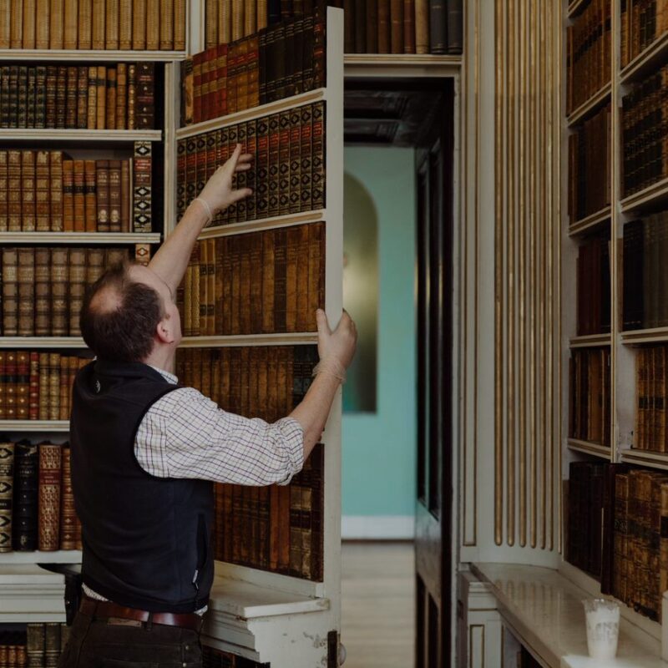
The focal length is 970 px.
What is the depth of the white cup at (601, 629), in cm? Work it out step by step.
Opposite edges: (600, 597), (606, 661)
Real span ≈ 13.8 cm
Apparent span = sqrt((606 - 600)^2 + (661 - 597)^2) = 64 px
Depth = focal length * real span / apparent span = 970 * 13.8 / 64 = 209.2 cm
